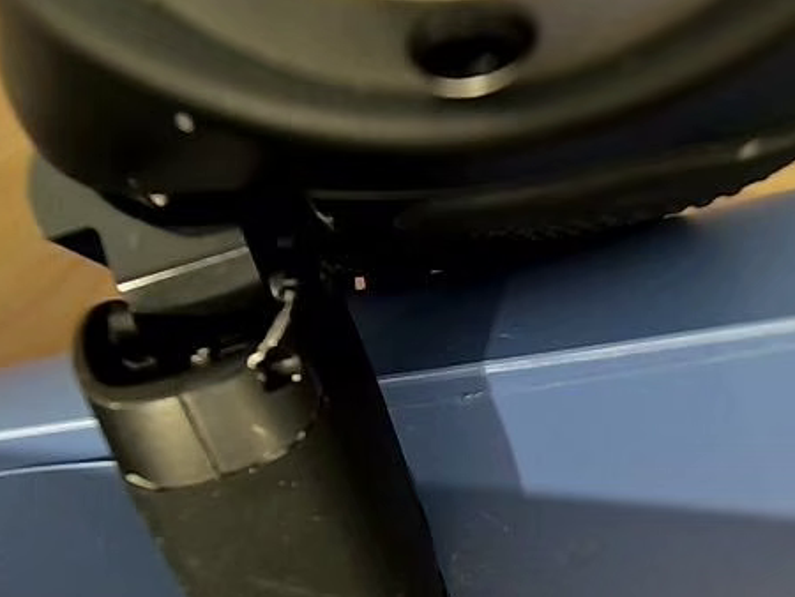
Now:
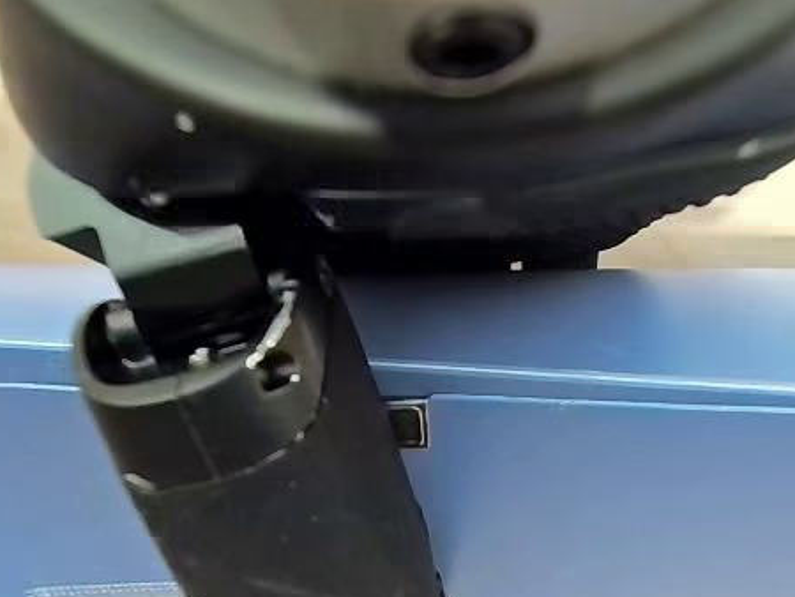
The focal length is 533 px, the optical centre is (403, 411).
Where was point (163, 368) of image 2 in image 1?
on the gripper
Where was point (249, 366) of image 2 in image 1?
moved
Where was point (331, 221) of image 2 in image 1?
on the gripper
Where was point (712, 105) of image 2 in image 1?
on the gripper
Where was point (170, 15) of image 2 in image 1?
on the gripper
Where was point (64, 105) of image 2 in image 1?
on the gripper
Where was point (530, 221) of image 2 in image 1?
on the gripper
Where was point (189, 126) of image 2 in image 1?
on the gripper
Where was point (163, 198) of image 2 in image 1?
on the gripper
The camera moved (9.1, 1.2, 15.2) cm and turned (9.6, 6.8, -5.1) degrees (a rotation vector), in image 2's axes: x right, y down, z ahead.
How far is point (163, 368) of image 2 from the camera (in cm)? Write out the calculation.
In image 1: it moves with the camera, so can't triangulate
Depth ≈ 6.1 cm
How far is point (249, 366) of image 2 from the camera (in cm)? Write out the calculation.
In image 1: it moved, so can't triangulate
Depth ≈ 5.7 cm
